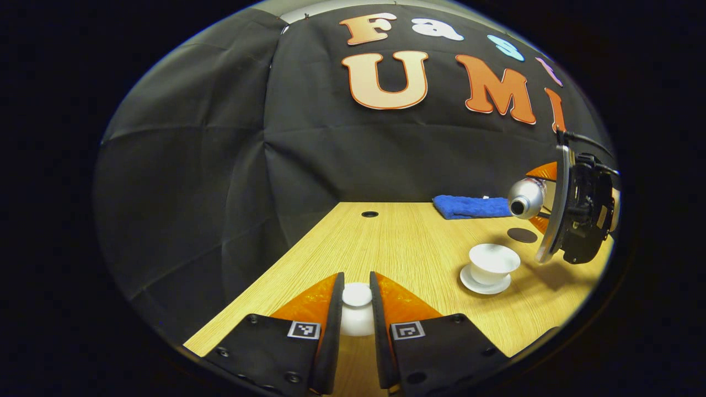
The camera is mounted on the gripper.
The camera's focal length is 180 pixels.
Prompt: Which of these two is further from the camera: the spot at (262, 304), the small white teacup lid @ (357, 314)?
[1] the spot at (262, 304)
[2] the small white teacup lid @ (357, 314)
Response: [1] the spot at (262, 304)

Prompt: The small white teacup lid @ (357, 314) and the spot at (490, 253): distance?
[1] 11.5 centimeters
[2] 20.9 centimeters
Response: [2] 20.9 centimeters

Prompt: Of the folded blue cloth @ (471, 207) and the spot at (279, 112), is the latter farther from the camera?
[1] Yes
[2] No
Response: [1] Yes

Prompt: For the log: distance between the folded blue cloth @ (471, 207) and the spot at (424, 317)?
[1] 53.6 centimeters
[2] 235.6 centimeters
[3] 112.4 centimeters
Response: [1] 53.6 centimeters

